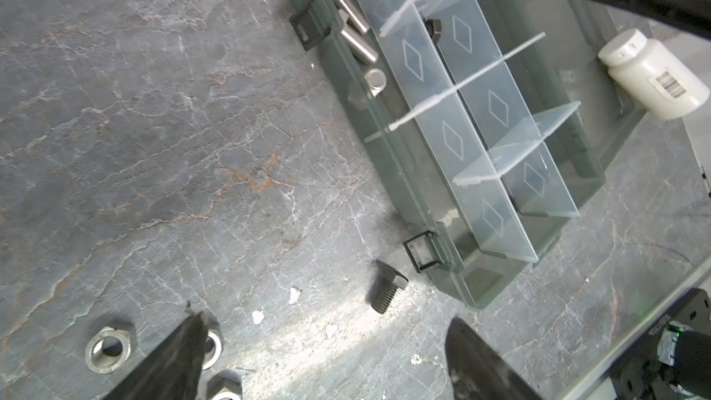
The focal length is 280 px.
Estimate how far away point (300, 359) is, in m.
0.216
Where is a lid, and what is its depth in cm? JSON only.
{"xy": [626, 44], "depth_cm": 32.8}
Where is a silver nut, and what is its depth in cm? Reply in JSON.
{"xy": [107, 347], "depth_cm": 17.9}
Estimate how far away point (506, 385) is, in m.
0.063
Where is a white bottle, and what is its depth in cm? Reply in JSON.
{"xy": [646, 68], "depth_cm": 32.6}
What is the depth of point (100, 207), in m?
0.186
